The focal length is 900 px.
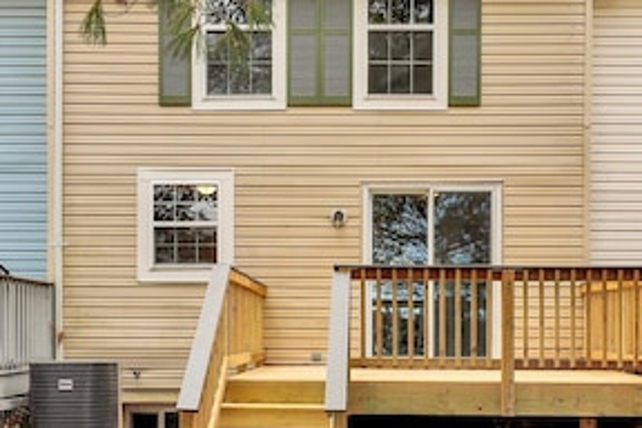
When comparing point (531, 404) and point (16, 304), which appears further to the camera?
point (16, 304)

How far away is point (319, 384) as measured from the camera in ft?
21.6

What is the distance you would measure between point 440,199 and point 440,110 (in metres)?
0.88

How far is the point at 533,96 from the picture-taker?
8978 millimetres

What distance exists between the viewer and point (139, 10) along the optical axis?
8942mm

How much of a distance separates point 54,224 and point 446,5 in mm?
4422

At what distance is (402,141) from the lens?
8.97 meters

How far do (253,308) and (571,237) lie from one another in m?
3.19

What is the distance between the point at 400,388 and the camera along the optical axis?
6.50m

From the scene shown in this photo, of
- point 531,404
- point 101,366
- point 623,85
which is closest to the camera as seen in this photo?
point 531,404

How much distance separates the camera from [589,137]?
8946 mm

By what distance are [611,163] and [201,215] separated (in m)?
4.20

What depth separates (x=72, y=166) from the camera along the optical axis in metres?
8.99

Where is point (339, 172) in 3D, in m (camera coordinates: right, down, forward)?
(0.19, -0.40, 8.95)

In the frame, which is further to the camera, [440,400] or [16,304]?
[16,304]

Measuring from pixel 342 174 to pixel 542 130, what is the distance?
203 cm

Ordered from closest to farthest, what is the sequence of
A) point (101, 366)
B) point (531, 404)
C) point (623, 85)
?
point (531, 404) < point (101, 366) < point (623, 85)

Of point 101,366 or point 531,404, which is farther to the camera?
point 101,366

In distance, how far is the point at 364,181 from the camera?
29.3ft

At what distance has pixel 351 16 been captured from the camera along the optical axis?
29.8ft

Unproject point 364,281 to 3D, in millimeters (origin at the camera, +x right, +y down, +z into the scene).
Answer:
(323, 508, 6681)

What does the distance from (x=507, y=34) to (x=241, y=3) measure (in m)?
4.77

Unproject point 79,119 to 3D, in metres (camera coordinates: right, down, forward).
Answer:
(-2.38, -0.92, 9.01)
